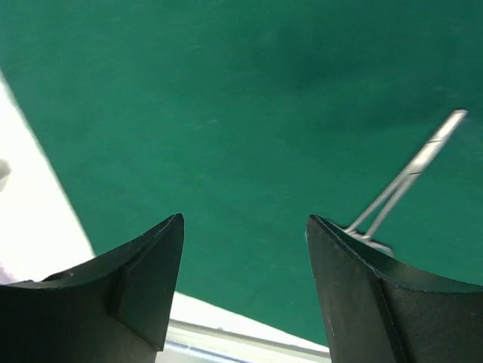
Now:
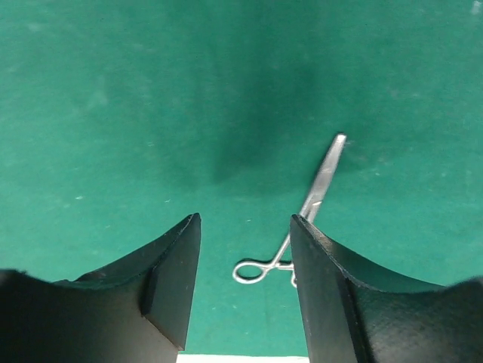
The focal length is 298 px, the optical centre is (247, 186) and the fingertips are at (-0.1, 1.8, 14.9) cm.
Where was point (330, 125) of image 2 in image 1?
[455, 99]
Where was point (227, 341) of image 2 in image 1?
[271, 307]
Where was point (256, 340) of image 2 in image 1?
[296, 314]
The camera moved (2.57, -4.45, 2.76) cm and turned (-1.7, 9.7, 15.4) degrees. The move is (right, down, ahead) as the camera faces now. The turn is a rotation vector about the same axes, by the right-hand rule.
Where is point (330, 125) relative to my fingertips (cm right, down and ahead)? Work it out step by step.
Match in image 1: (455, 99)
Lens distortion: small
With the camera's turn undone = (455, 99) rotated by (1.7, -9.7, -15.4) degrees = (361, 56)
Parallax in y = 56 - 125 = -69 px
Pixels from centre = 56 - 186 = -130 px
Depth = (focal length * move down - pixels from centre * move ahead) / parallax = (298 * (-4.45) - (-130) * 2.76) / (-69) = (-1326.1 - (-358.8)) / (-69) = -967.3 / (-69) = 14.0 cm
Right of the camera = (x - centre x) * depth / focal length = (330 - 247) * 14.0 / 298 = 3.9 cm
Down from the camera = (y - centre y) * depth / focal length = (125 - 186) * 14.0 / 298 = -2.9 cm
Offset = (right, down, depth) - fingertips = (3.9, -2.9, 14.0) - (-0.1, 1.8, 14.9) = (4.0, -4.7, -0.9) cm
Would closing now pinch that exact spot? no
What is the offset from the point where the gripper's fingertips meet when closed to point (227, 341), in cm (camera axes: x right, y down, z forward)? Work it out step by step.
Match in image 1: (271, 307)
Lens distortion: small
With the camera's turn undone = (271, 307) rotated by (1.7, -9.7, -15.4) degrees = (251, 292)
Parallax in y = 292 - 341 = -49 px
Pixels from centre = 292 - 186 = 106 px
Depth = (focal length * move down - pixels from centre * move ahead) / parallax = (298 * (-4.45) - 106 * 2.76) / (-49) = (-1326.1 - 292.56) / (-49) = -1618.66 / (-49) = 33.0 cm
Right of the camera: about -2.2 cm
Down from the camera: about 17.3 cm
Offset = (right, down, depth) - fingertips = (-2.2, 17.3, 33.0) - (-0.1, 1.8, 14.9) = (-2.1, 15.5, 18.1) cm
Would closing now pinch that exact spot? no
